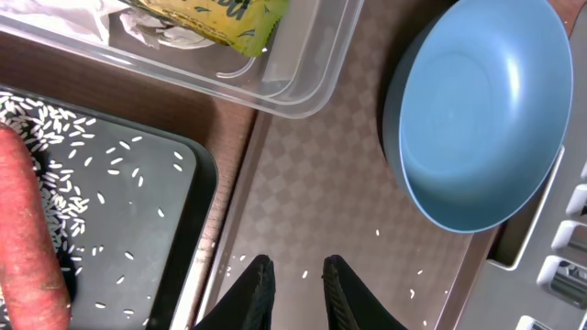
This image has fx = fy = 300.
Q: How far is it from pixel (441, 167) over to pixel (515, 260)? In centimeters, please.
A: 15.0 cm
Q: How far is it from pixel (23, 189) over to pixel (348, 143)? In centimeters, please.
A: 21.6 cm
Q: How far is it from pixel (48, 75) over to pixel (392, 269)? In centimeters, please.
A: 31.8 cm
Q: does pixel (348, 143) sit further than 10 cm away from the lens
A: yes
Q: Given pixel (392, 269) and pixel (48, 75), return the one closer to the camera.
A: pixel (48, 75)
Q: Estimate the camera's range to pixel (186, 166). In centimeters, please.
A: 20.9 cm
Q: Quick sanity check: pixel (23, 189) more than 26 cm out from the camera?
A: no
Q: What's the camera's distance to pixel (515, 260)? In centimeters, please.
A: 33.1 cm
